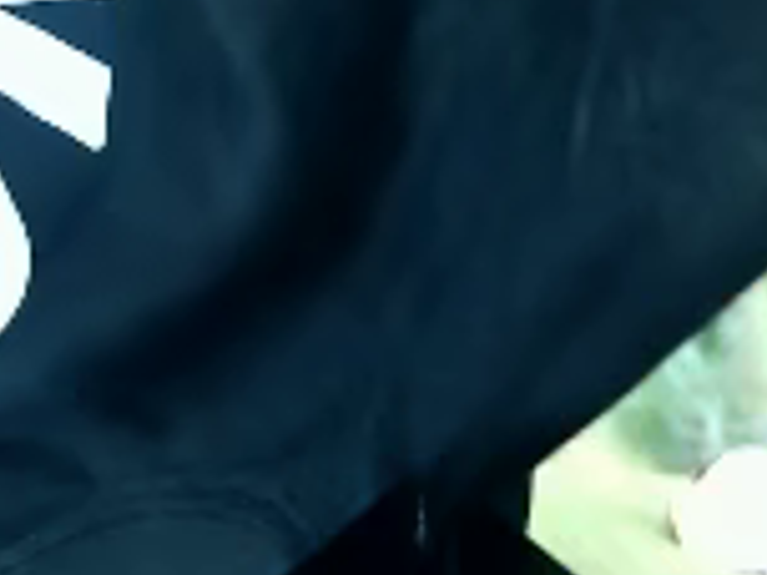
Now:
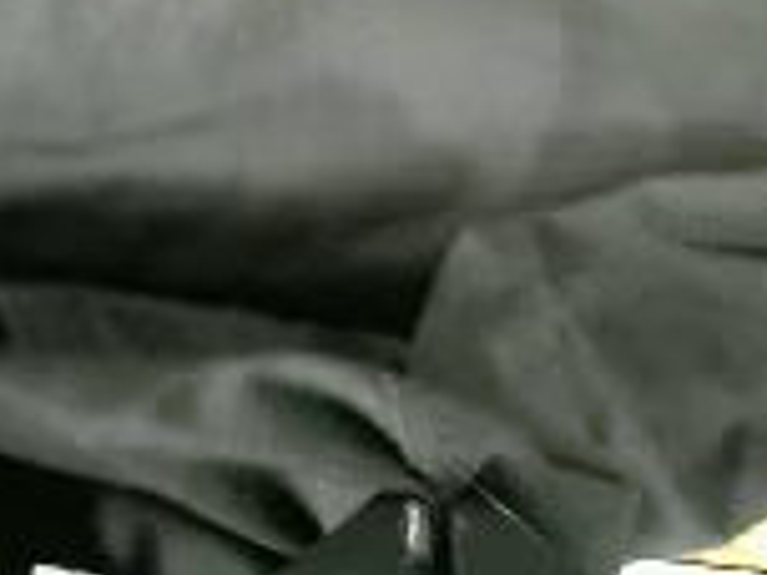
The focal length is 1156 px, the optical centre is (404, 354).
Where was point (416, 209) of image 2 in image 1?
out of view
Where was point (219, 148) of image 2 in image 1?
out of view
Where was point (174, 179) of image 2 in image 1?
out of view
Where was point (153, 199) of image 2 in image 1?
out of view
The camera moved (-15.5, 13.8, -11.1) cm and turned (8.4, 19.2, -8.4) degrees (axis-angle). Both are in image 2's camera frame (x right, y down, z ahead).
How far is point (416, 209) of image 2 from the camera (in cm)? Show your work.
Match in image 1: out of view, so can't triangulate
Depth by eye ~ 25.4 cm
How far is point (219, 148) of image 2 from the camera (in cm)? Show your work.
Match in image 1: out of view, so can't triangulate
Depth by eye ~ 25.9 cm
